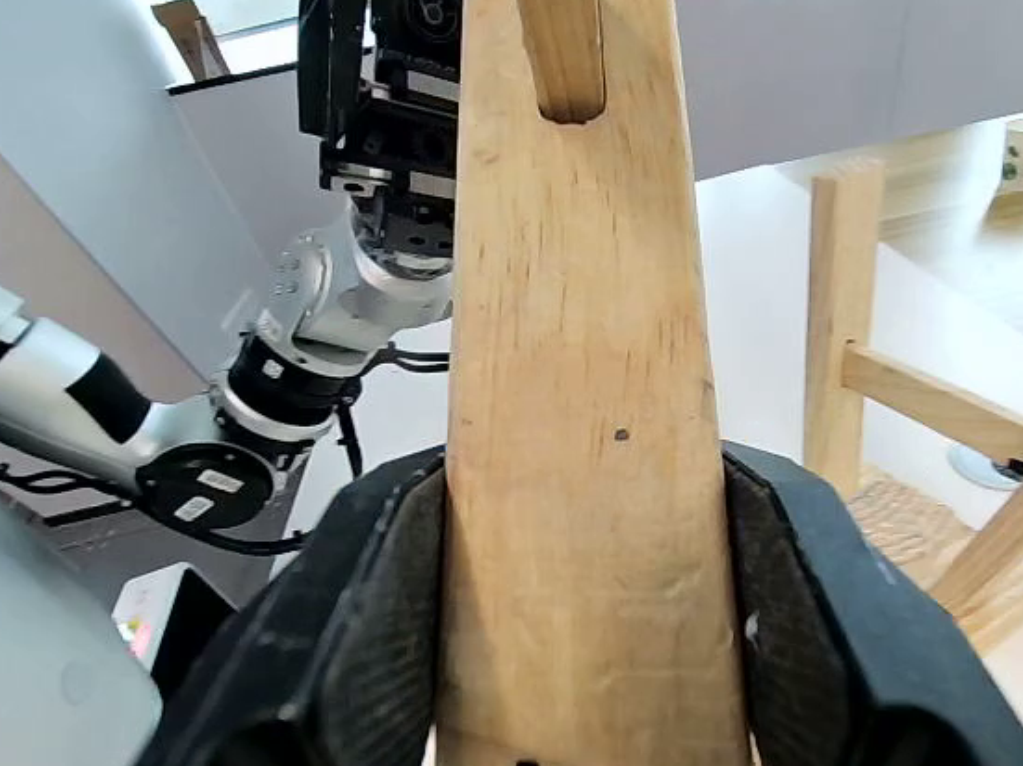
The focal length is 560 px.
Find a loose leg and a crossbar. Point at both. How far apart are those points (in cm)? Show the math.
Loose leg: pixel (578, 349), depth: about 9.1 cm
Crossbar: pixel (557, 30), depth: about 9.1 cm
Offset across the image: about 5.2 cm
Depth offset = 9.1 - 9.1 = 0.0 cm
Total distance = sqrt(offset across the image^2 + depth offset^2) = sqrt(5.2^2 + 0.0^2) = 5.2 cm
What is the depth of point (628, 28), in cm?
10.8
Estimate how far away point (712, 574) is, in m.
0.078
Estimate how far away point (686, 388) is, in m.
0.088
